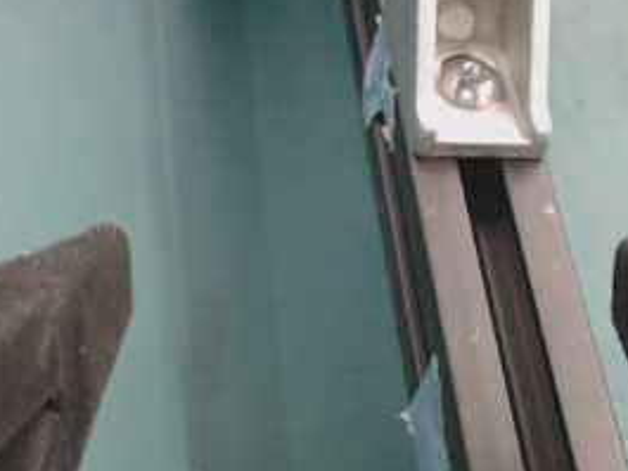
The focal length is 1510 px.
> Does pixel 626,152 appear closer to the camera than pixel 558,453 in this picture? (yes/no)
No
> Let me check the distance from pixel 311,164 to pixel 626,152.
They're about 5.7 cm apart.
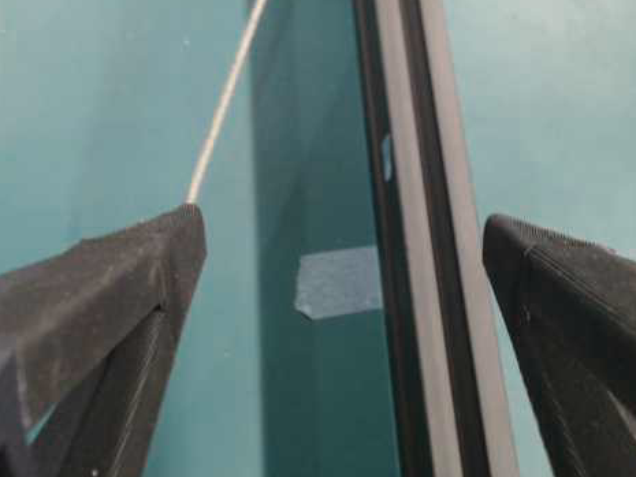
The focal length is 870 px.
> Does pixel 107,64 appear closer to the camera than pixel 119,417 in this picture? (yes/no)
No
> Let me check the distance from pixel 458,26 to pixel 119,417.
They're about 19.1 cm apart.
